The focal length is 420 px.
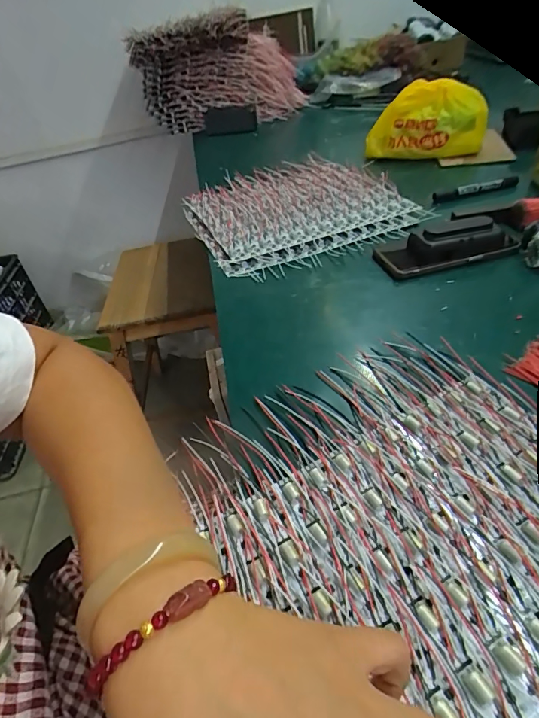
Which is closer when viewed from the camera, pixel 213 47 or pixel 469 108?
pixel 469 108

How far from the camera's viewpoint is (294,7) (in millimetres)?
1058

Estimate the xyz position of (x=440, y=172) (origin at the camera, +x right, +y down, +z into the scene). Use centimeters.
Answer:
(29.1, -31.7, 71.3)

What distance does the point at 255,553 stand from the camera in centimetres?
27.0

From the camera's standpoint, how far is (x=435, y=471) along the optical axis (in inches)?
11.71

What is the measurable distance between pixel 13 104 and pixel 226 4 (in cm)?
68.2

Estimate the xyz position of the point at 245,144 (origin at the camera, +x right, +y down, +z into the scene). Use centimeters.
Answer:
(-6.0, -54.6, 106.8)

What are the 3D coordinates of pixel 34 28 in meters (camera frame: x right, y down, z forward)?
(-0.595, -0.834, 1.059)

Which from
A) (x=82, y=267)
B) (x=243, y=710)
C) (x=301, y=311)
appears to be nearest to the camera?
(x=243, y=710)

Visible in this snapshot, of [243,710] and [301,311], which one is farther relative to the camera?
[301,311]

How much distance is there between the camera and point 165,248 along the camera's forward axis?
41.66 inches

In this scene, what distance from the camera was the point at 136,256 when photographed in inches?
42.78

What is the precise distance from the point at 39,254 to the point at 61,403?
58.90 inches

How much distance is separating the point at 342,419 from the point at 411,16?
51.27 inches

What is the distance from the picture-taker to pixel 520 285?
46.4cm

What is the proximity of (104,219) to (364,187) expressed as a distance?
105.7 centimetres

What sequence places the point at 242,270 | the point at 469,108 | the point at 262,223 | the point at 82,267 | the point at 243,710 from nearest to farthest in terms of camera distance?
the point at 243,710 → the point at 242,270 → the point at 262,223 → the point at 469,108 → the point at 82,267

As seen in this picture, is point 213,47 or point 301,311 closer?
point 301,311

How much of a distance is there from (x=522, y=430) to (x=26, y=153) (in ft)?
5.046

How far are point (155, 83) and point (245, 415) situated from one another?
39.87 inches

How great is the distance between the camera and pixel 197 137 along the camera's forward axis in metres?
1.108

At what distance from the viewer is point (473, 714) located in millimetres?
202

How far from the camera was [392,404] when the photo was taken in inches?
13.80
